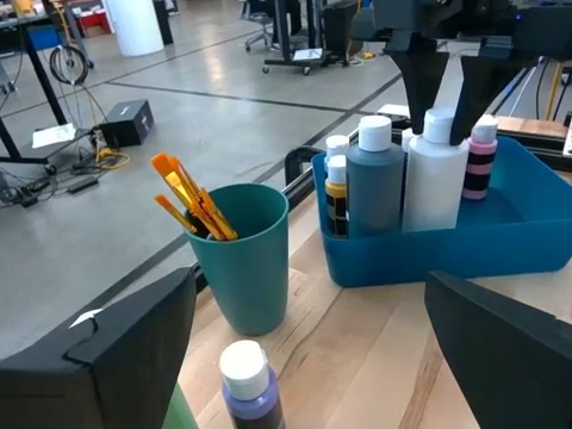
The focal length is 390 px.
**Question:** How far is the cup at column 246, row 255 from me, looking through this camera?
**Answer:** About 284 millimetres

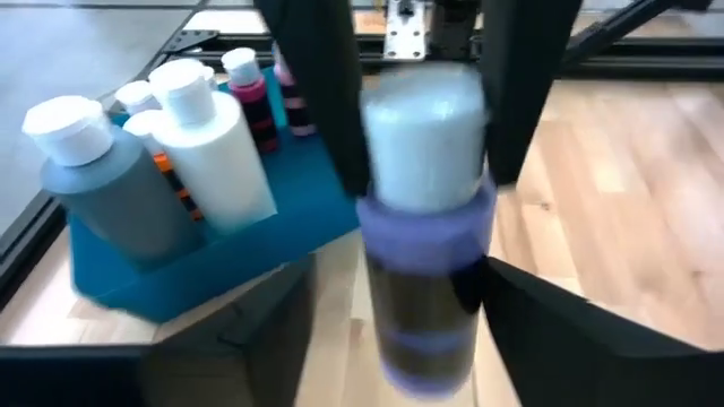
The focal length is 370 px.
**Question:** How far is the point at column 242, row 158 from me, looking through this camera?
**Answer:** About 223 millimetres

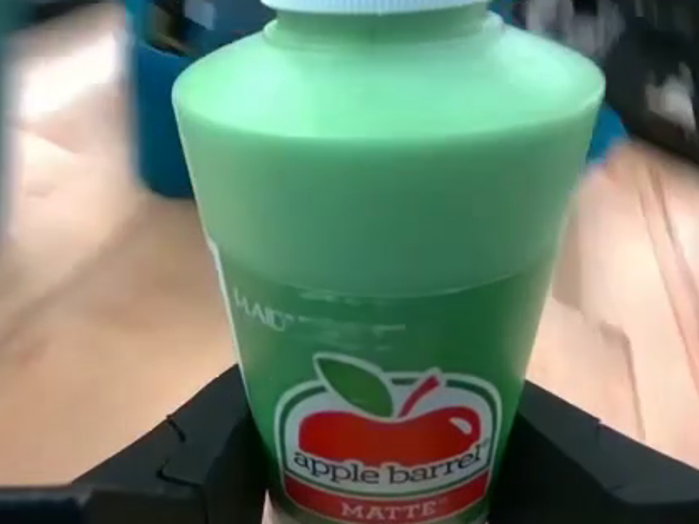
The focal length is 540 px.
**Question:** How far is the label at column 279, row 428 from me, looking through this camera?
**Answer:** About 71 millimetres

